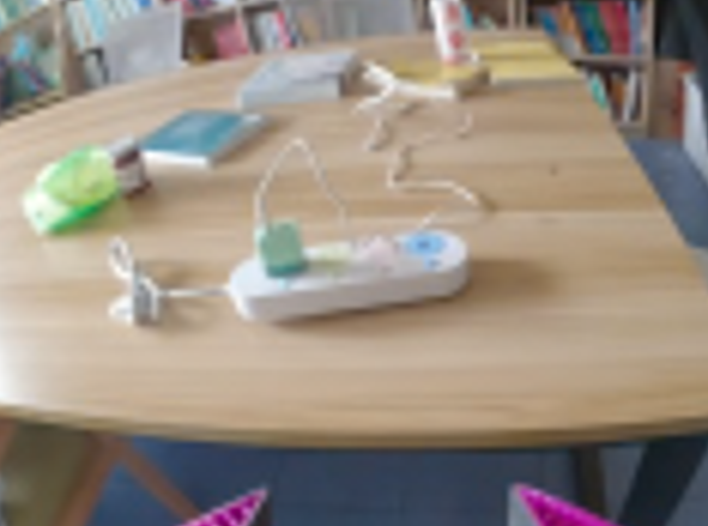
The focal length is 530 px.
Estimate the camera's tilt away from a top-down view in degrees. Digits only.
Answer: 53
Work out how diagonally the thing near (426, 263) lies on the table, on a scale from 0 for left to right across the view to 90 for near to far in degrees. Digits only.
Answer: 4
